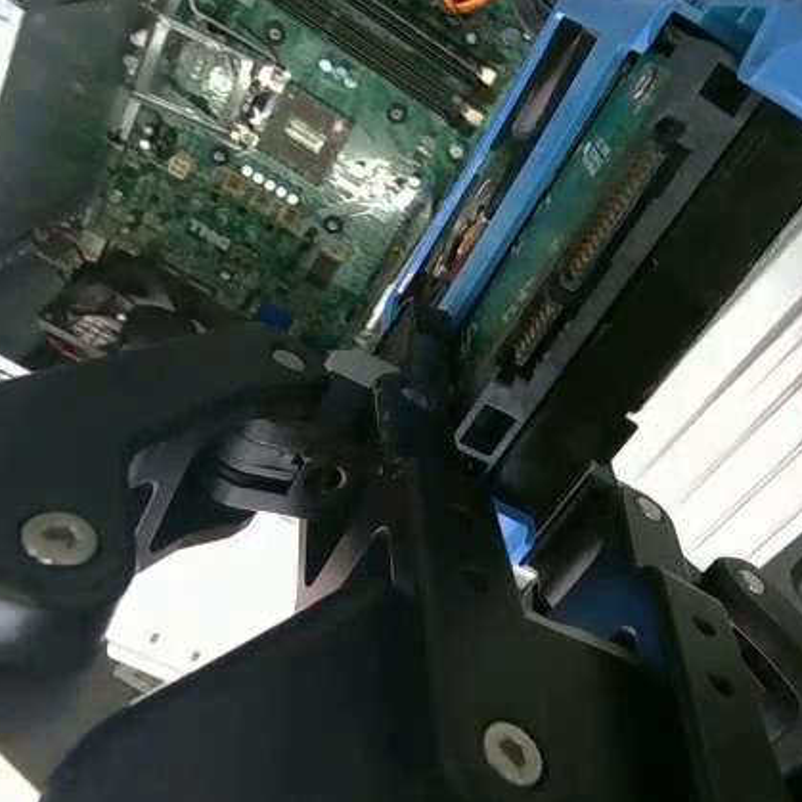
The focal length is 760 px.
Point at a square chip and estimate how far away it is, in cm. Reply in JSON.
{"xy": [305, 134], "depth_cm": 42.6}
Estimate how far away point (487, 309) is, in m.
0.144
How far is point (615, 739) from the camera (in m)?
0.077
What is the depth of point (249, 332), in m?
0.113
